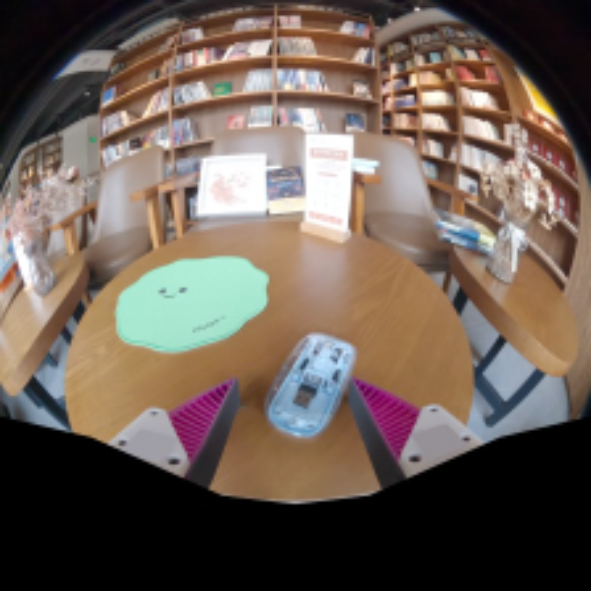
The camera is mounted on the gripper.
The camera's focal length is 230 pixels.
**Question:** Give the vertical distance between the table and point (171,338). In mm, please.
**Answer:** 0

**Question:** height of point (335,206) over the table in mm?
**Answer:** 68

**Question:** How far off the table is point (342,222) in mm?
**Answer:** 38

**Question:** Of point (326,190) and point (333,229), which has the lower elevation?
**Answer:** point (333,229)

